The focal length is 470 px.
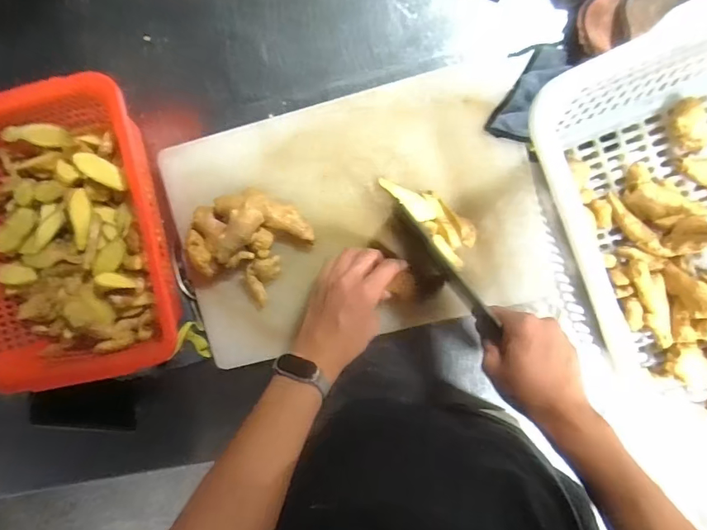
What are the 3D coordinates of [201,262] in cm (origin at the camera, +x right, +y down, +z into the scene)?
(-18.5, -0.3, 57.9)

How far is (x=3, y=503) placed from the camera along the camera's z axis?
1759mm

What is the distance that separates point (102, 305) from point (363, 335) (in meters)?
0.332

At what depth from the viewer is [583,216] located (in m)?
0.424

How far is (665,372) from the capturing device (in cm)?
57.7

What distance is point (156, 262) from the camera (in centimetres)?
55.0

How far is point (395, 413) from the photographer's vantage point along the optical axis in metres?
0.504

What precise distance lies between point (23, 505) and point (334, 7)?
2.119 meters

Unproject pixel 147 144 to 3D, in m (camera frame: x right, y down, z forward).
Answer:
(-0.278, -0.163, 0.639)

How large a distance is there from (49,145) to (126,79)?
0.133m

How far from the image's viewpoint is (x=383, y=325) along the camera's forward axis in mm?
590

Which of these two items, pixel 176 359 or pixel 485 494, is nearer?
pixel 485 494

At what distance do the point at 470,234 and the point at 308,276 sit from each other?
0.673ft

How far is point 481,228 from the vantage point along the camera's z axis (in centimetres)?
57.7

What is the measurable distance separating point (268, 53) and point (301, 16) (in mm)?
61

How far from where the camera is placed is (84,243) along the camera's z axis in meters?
0.577

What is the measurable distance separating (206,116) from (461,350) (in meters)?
0.461

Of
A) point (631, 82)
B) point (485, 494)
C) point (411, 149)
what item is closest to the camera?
point (485, 494)

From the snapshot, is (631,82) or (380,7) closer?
(631,82)

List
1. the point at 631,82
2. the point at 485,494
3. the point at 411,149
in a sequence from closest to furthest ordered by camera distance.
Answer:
1. the point at 485,494
2. the point at 631,82
3. the point at 411,149

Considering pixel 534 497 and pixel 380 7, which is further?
pixel 380 7

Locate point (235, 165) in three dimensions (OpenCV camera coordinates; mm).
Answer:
(-148, -125, 595)

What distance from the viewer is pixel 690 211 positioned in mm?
542
